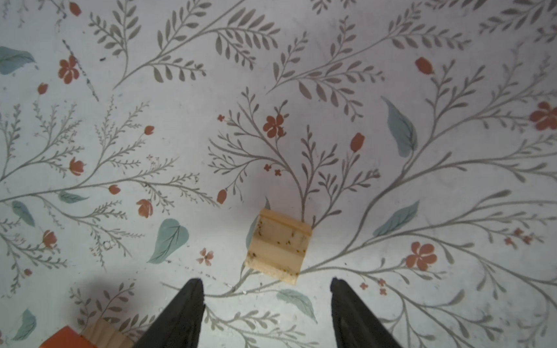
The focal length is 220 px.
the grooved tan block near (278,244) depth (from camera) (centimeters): 11.8
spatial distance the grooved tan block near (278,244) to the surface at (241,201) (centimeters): 3.4
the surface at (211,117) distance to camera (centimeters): 13.1
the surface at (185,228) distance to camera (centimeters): 13.7
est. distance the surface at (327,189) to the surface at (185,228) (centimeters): 9.2
